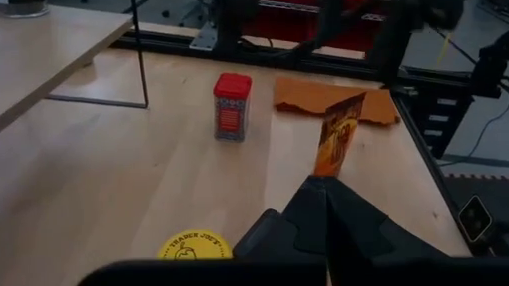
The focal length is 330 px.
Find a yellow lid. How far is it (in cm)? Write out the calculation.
Pixel: (194, 244)
Opposite edges: (163, 245), (228, 245)
Apparent size = 228 − 163 = 65 px
Real size ≈ 4.2 cm
Distance = focal length × real size / apparent size = 330 × 4.2 / 65 = 21.3 cm
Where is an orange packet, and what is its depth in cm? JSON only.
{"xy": [343, 112], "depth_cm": 37.9}
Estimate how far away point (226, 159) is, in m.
0.447
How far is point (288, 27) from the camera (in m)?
2.001
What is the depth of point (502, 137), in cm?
228.2
